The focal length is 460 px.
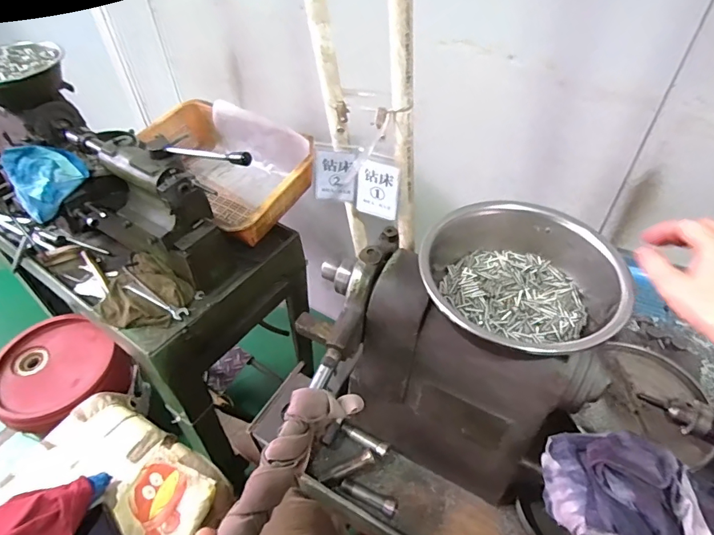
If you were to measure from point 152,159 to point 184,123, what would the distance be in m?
0.427

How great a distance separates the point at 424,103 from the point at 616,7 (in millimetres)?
373

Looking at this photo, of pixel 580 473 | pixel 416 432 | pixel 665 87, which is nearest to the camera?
pixel 580 473

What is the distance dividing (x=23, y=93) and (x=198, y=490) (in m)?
0.732

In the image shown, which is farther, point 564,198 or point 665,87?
point 564,198

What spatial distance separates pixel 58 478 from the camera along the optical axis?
62.3 cm

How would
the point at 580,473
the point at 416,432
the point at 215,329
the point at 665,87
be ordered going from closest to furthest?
the point at 580,473
the point at 416,432
the point at 665,87
the point at 215,329

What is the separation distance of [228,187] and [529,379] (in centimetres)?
81.5

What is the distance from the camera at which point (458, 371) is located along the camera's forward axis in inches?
18.84

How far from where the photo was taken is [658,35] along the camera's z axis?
62.1 cm

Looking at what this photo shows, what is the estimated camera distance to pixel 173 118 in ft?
3.529

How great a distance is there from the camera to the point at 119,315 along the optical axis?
77.0 cm

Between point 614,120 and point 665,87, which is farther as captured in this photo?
point 614,120

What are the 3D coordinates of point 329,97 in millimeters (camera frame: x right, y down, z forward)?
(-36, -219, 587)

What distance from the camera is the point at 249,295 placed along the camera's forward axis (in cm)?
89.3

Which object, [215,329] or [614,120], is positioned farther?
[215,329]

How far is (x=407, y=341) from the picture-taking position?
49.8 centimetres

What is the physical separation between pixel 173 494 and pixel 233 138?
0.784 meters

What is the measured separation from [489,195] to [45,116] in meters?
0.881

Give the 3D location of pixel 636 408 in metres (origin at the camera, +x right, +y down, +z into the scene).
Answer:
(0.302, 0.153, 0.502)

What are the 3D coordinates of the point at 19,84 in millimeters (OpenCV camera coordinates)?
(-583, -317, 775)

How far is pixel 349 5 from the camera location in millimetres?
669

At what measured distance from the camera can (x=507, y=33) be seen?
2.356ft
